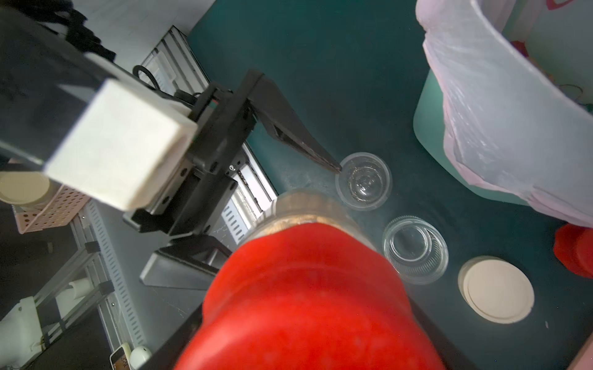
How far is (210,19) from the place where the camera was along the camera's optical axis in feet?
1.682

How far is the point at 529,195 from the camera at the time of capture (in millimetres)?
136

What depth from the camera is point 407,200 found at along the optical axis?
34.5 centimetres

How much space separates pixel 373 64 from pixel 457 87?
273mm

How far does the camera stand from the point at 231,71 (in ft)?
1.575

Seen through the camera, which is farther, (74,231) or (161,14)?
(74,231)

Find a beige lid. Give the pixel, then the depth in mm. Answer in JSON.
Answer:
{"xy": [496, 290], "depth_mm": 287}

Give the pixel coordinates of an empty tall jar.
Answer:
(363, 181)

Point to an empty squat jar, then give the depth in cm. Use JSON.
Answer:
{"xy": [416, 250], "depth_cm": 33.5}

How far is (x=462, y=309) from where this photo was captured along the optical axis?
311 mm

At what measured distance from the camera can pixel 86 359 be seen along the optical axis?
0.528 meters

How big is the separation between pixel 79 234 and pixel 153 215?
72.1 cm

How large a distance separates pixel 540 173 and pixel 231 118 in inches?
7.28

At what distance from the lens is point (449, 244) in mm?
322

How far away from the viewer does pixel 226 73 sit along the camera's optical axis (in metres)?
0.484

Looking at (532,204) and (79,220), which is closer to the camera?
(532,204)

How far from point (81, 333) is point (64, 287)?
0.391 ft

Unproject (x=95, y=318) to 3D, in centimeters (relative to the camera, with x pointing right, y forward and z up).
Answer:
(-53.3, 53.1, -33.2)

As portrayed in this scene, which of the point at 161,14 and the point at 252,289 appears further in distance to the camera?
the point at 161,14

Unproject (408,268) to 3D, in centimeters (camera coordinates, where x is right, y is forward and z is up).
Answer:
(16.9, 33.7, -13.4)
